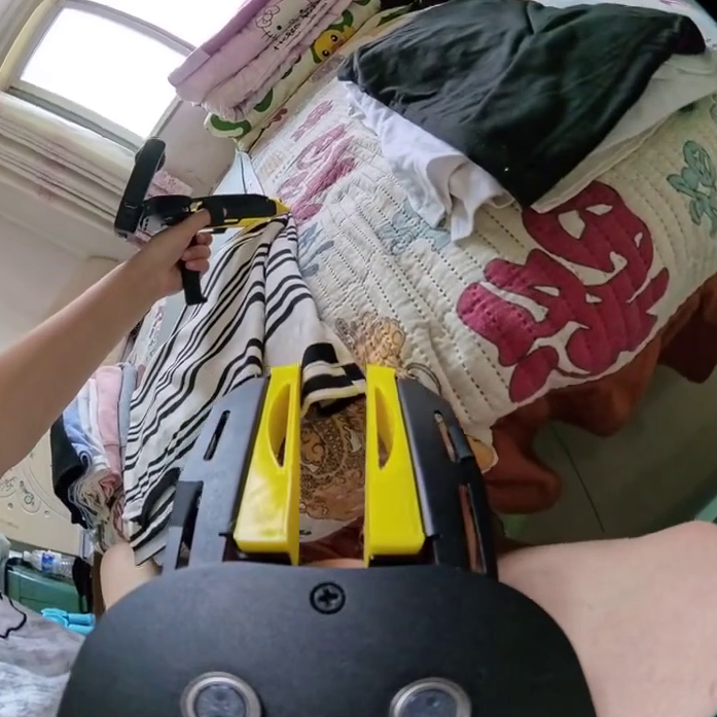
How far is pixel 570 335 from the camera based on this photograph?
175 millimetres

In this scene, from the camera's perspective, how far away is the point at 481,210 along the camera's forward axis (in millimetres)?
214

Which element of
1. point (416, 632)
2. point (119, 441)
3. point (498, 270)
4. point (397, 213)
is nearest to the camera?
point (416, 632)

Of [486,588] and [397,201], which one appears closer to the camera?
[486,588]

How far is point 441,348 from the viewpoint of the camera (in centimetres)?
21.4

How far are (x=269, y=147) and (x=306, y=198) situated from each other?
0.730m

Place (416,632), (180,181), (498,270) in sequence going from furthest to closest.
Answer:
(180,181), (498,270), (416,632)

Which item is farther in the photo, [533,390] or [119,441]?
[119,441]

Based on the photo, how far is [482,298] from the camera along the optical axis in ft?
0.656

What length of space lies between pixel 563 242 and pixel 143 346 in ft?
5.091

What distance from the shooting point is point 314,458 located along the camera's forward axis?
0.261m

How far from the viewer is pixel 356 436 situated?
0.793ft

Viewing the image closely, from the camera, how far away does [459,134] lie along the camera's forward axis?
0.180 metres

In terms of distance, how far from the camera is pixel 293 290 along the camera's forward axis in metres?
0.291

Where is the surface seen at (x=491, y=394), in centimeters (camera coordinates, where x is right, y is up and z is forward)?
(9.7, -2.5, 20.1)

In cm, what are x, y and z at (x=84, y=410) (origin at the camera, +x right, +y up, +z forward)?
(-85.2, -15.4, 64.4)

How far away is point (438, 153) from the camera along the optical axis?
18.6cm

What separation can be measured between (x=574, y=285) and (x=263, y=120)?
1715 millimetres

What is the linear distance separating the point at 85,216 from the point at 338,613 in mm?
2945

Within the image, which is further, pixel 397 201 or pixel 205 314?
pixel 205 314

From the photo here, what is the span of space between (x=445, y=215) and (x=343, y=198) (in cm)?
18.9

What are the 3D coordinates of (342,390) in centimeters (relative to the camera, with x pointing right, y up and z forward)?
(-1.3, -2.5, 22.6)

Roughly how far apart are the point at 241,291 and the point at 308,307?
5.95 inches
